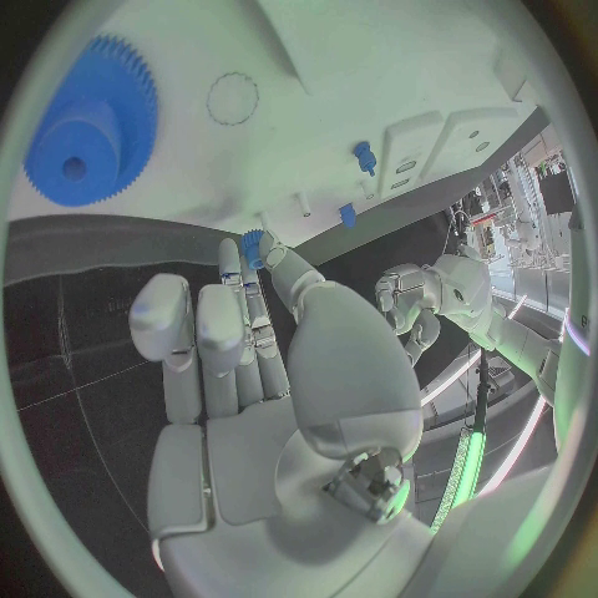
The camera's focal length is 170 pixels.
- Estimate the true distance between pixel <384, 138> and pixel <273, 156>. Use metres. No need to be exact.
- It's about 0.09 metres.
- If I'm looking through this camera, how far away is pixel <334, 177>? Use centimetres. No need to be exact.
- Looks like 15 centimetres.
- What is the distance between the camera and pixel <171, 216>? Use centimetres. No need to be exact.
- It's roughly 11 centimetres from the lens.
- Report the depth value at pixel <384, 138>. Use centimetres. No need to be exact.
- Depth: 10 centimetres.
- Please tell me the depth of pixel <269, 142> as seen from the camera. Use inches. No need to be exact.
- I'd estimate 3 inches.
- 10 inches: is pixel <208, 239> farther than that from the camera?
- nope
